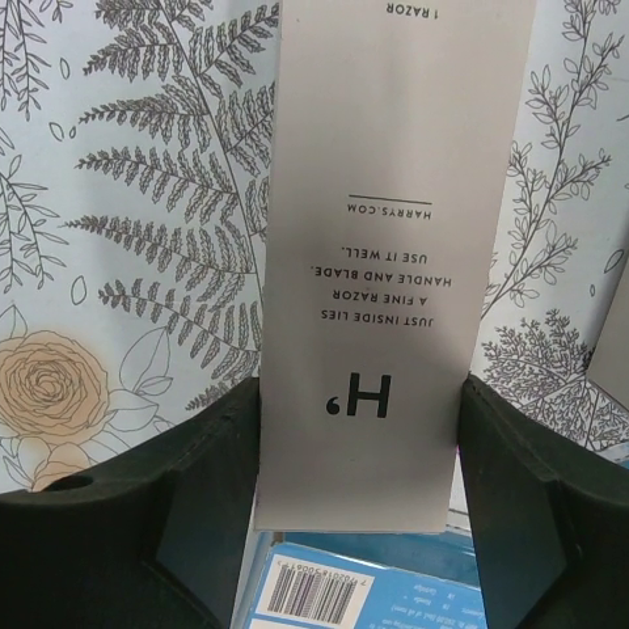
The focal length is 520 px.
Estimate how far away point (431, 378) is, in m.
0.13
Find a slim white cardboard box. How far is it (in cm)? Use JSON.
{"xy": [399, 95], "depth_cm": 11.4}
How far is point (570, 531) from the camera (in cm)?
6.4
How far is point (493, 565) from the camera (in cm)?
10.3
